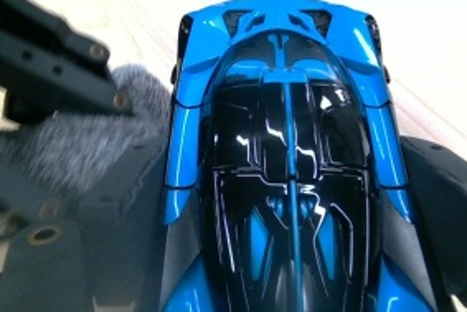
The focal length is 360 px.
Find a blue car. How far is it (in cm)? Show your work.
Location: (286, 172)
Edges: (168, 164), (402, 163)
Size in pixels = √((402 − 168)² + (164 − 163)²) = 234 px
Actual size ≈ 5.2 cm
Distance from the camera = focal length × actual size ÷ size in pixels = 360 × 5.2 ÷ 234 = 8.0 cm
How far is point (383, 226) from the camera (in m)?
0.072
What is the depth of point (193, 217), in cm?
7.4
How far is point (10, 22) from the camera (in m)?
0.126
